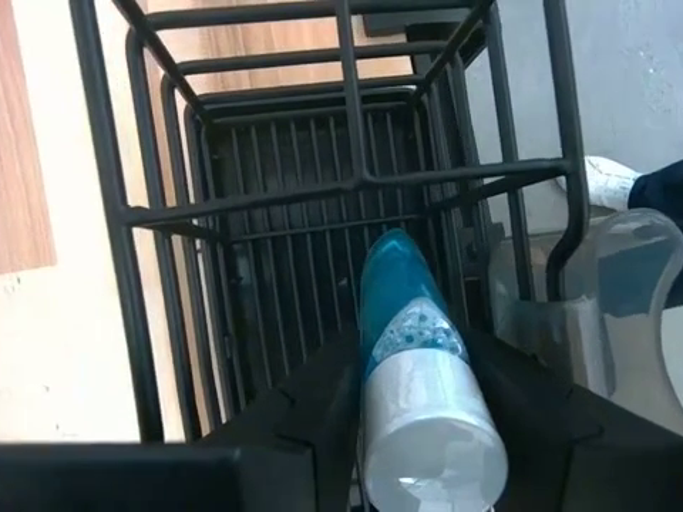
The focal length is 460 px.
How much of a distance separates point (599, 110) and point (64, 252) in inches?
49.52

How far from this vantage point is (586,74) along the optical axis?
1116 millimetres

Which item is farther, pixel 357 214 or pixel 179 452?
pixel 357 214

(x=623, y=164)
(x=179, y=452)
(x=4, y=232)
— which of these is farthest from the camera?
(x=623, y=164)

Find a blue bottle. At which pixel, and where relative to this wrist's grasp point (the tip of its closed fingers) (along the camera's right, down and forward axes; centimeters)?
(404, 306), offset (-0.5, -1.0, -1.6)

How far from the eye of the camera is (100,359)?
16.2 centimetres

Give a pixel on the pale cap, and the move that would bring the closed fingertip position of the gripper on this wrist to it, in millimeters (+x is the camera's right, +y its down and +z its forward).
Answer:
(433, 427), offset (-4, 4, -44)

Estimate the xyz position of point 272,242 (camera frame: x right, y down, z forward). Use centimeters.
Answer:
(-2.5, -0.5, 17.0)

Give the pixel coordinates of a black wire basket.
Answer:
(276, 199)

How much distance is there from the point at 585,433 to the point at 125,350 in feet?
0.494

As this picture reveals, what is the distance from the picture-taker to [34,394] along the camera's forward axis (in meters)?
0.159

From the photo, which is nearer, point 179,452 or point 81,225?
point 179,452

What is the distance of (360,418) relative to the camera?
81mm

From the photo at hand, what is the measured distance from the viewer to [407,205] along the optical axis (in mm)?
177

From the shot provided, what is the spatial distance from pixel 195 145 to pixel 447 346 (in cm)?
12.5

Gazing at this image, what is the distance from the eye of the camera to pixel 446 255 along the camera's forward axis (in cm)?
17.1

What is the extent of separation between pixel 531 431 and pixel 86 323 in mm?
150

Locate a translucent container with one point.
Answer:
(618, 292)

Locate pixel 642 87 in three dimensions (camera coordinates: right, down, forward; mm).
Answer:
(777, -436, 1134)

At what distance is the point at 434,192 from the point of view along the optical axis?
0.172 metres

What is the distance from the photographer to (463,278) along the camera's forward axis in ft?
0.546
